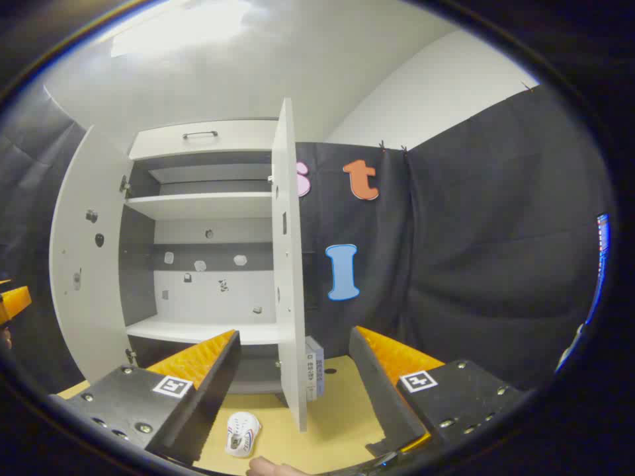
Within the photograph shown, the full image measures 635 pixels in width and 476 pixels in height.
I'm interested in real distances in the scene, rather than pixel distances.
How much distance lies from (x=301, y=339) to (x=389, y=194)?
107.1 cm

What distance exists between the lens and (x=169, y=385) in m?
0.055

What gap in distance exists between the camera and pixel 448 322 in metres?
0.873

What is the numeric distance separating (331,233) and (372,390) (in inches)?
39.99

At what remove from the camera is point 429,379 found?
0.222 ft

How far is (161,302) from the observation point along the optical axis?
673 millimetres

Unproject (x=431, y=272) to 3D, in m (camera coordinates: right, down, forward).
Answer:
(0.630, 0.207, 1.027)

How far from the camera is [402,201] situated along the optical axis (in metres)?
1.176

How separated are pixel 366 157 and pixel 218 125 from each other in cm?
89.6

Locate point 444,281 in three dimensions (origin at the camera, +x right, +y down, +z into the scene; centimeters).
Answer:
(67.3, 24.8, 95.1)

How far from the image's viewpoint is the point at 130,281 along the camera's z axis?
0.544 meters

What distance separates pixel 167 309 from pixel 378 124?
2087 millimetres

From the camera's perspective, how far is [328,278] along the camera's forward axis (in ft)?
3.488

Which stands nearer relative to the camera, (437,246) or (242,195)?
(242,195)

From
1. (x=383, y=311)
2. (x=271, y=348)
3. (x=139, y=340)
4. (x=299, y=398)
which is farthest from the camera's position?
(x=383, y=311)

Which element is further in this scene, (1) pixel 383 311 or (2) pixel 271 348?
(1) pixel 383 311

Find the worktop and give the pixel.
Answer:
(331, 410)

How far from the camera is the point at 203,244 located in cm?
76.2
